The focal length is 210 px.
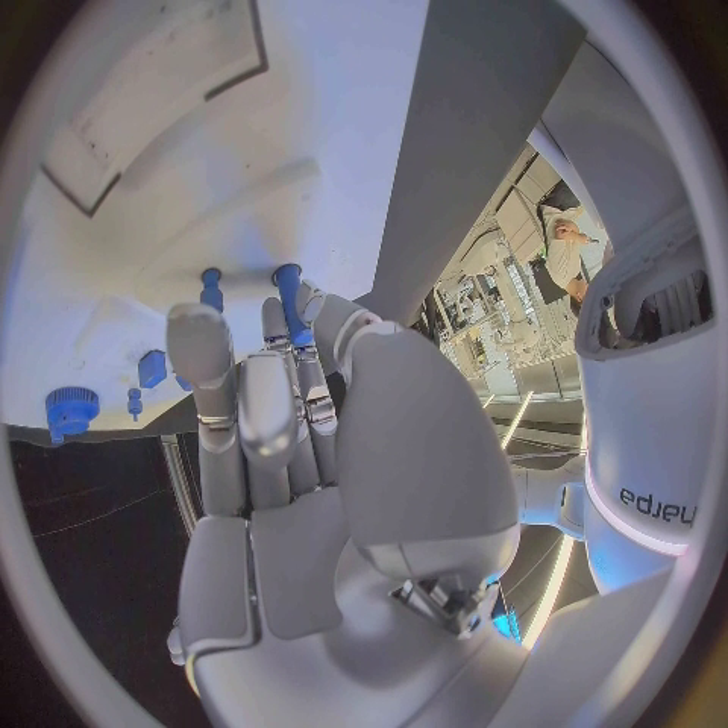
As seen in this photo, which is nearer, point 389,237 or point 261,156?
point 261,156

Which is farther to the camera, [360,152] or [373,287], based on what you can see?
[373,287]

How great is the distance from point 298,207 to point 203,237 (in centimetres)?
5.1

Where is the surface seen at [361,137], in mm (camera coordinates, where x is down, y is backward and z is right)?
(-89, -78, 2)

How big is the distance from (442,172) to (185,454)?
1.156 m

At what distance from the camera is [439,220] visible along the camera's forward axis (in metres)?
0.178

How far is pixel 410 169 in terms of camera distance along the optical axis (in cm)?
10.9

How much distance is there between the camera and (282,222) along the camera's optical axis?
99 millimetres

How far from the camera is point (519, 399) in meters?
3.263

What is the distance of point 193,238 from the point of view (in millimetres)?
73

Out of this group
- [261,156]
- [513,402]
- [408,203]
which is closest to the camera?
[261,156]

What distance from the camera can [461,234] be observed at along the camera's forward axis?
0.742ft

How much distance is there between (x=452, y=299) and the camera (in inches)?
137.75

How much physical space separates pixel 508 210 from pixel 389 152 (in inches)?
93.99

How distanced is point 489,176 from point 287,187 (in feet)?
0.609

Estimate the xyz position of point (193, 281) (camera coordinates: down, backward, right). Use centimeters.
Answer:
(-3.7, -9.2, -9.4)

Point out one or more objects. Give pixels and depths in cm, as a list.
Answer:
- blue peg (287, 291): 12.8 cm

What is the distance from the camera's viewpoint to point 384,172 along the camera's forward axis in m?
0.104
